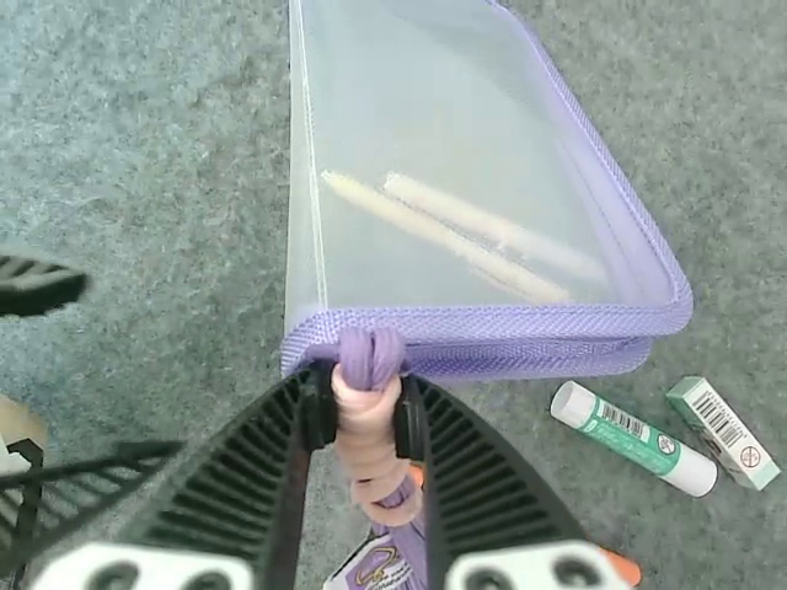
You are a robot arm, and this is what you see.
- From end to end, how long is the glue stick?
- 83mm.
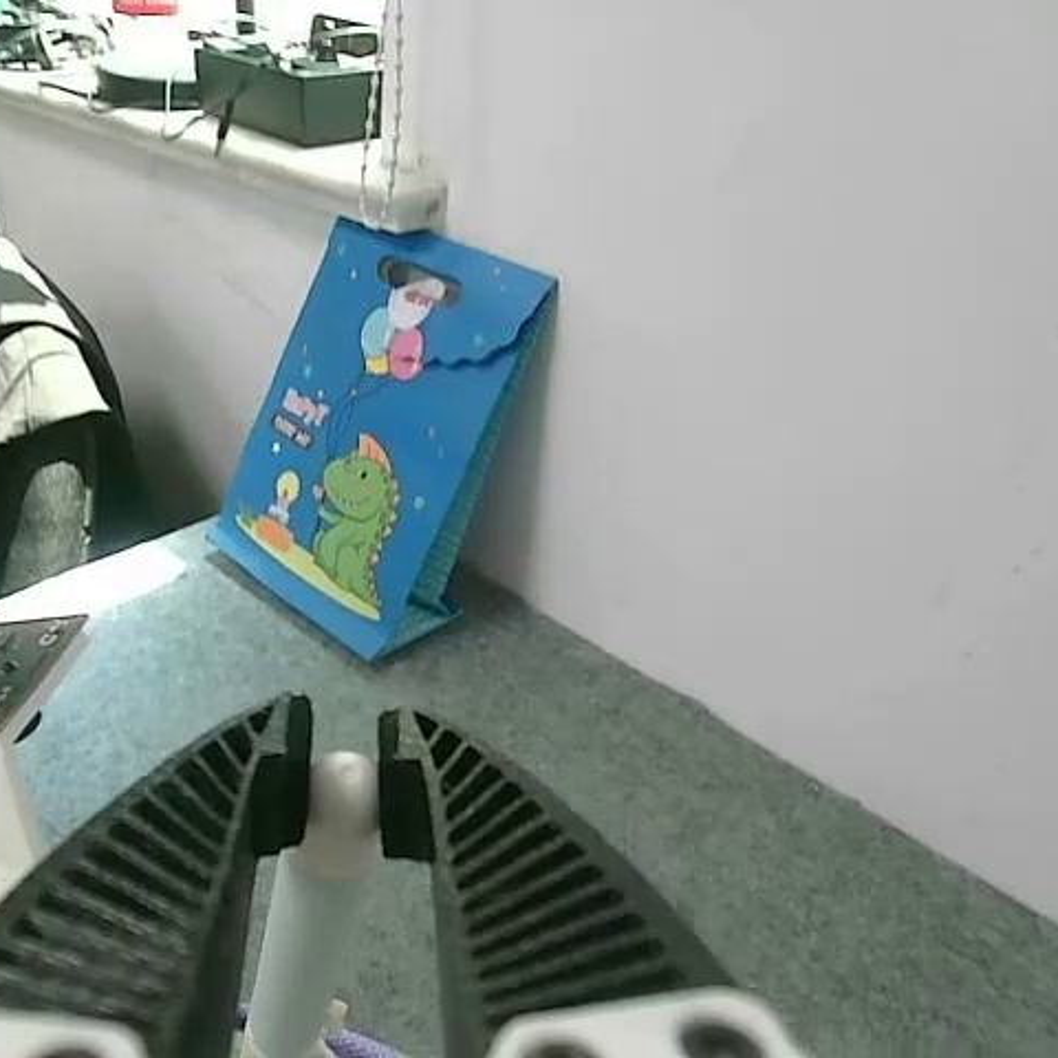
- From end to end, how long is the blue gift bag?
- 265mm.
